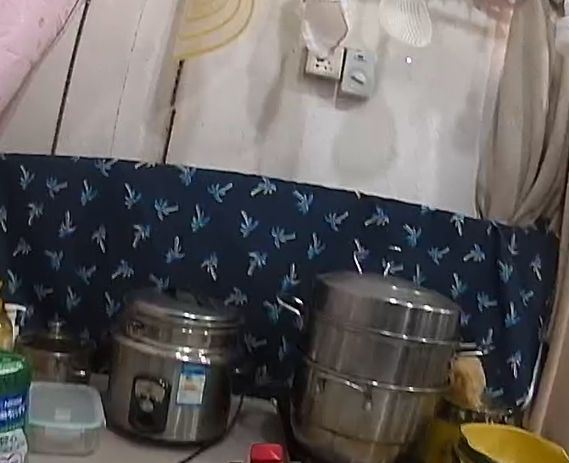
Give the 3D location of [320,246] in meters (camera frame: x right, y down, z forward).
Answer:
(0.081, 0.032, 1.164)

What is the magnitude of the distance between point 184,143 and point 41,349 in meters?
0.584

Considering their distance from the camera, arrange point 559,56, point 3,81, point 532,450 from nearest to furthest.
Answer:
point 532,450 → point 3,81 → point 559,56

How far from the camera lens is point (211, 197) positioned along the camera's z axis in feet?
3.737

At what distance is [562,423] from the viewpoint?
1.083 m

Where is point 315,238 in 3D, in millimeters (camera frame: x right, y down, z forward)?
(68, 15, 1162)

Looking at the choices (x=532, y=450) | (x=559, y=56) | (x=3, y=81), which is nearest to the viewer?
(x=532, y=450)

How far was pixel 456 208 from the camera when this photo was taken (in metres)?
1.333

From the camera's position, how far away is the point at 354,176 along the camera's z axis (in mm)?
1294

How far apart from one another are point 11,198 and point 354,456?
3.081 feet

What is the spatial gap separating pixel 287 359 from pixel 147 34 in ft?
2.888

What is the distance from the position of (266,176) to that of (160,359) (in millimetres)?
482

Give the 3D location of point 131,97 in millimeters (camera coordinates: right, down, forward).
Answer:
(-368, -344, 1228)

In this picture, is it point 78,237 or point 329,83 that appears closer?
point 78,237

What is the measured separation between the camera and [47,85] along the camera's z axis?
3.931 ft

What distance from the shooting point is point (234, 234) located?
1145mm

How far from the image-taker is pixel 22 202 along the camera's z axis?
1111 millimetres

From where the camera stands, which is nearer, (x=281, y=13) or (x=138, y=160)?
(x=138, y=160)

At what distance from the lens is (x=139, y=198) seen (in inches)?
44.42

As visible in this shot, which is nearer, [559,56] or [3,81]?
[3,81]

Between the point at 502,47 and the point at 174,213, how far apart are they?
39.71 inches

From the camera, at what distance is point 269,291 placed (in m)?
1.161

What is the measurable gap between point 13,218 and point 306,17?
79.5 centimetres
